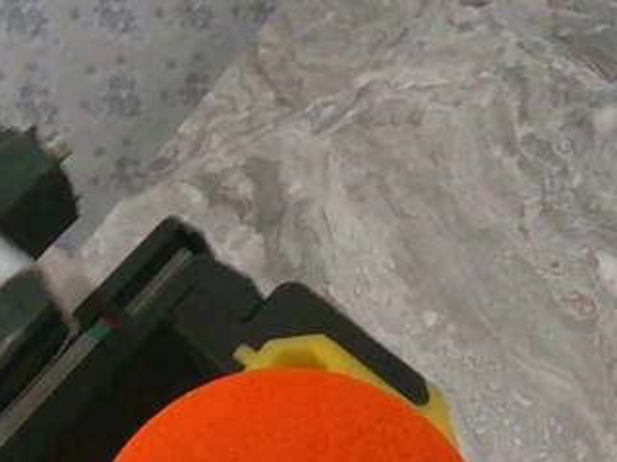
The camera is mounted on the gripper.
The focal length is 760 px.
Question: Range to pixel (x=387, y=24)? Use mm. Leave out the unit.
Answer: 651

Question: how far away is pixel (x=465, y=240) from the camera in this shot
Use mm. Leave out the unit.
Answer: 508

Question: Pixel (x=387, y=24) from pixel (x=465, y=240), distance? Use mm. Leave out the unit.
Answer: 234

